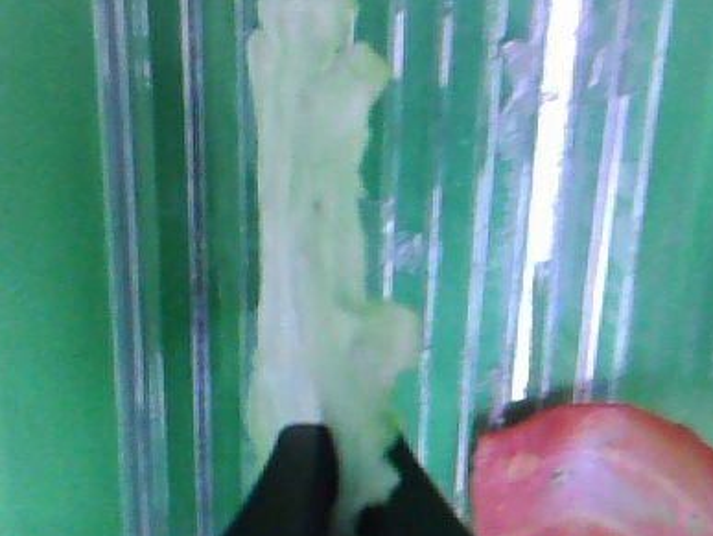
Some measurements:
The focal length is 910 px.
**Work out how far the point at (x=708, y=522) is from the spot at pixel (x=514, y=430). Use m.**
~0.048 metres

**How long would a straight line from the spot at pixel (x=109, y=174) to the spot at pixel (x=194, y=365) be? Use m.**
~0.049 metres

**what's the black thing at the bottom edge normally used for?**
it's used for gripping and picking things up.

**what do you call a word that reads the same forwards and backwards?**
it's called a palindrome.

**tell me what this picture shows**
a pale green piece of what looks like lettuce at black gripper fingers, over ridged clear plastic with a red tomato-like piece in the corner.

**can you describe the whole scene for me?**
a long, pale green leafy strip runs down the middle of the view to some black gripper fingers at the bottom. behind it is clear, ridged plastic with shiny reflections, and everything looks green through it. a shiny red piece that looks like tomato sits in the bottom right corner.

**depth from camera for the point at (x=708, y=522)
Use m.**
~0.210 metres

